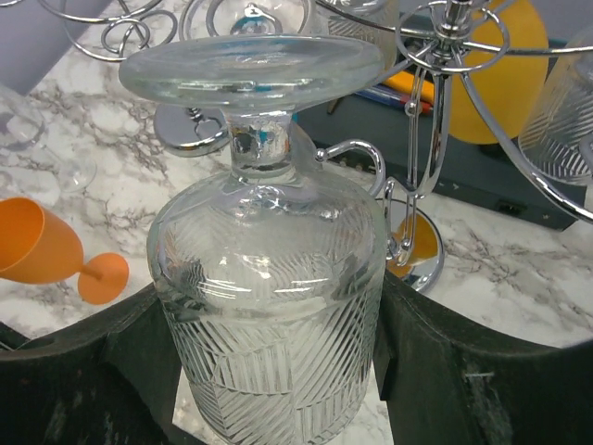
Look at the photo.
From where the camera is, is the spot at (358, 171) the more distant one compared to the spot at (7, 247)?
Yes

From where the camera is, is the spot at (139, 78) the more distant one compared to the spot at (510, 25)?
No

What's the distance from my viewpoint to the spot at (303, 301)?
About 8.1 centimeters

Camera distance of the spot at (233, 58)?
About 7.9 centimeters

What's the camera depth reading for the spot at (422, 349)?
About 8.9 centimeters

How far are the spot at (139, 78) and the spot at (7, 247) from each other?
About 42.6 centimeters

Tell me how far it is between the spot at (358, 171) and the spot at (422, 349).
About 45.3 centimeters

